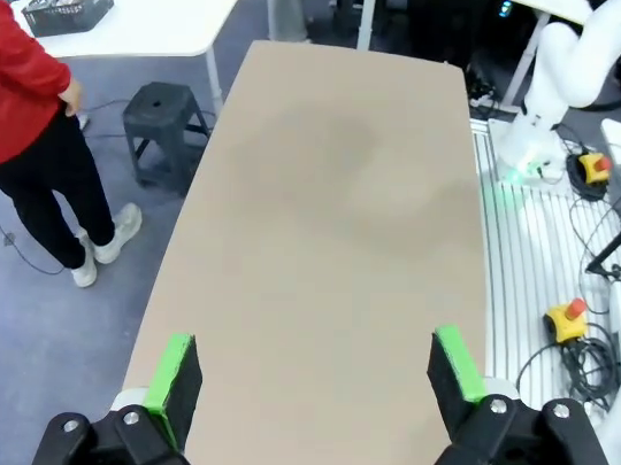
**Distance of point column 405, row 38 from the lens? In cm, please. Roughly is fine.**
around 252 centimeters

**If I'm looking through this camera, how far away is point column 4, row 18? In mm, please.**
around 687 millimeters

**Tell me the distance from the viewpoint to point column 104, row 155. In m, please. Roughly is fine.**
around 2.03 meters

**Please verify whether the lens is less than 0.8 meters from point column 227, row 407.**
yes

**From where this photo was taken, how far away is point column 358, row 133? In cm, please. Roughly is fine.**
around 92 centimeters

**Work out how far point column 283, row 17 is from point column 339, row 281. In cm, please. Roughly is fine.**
around 194 centimeters

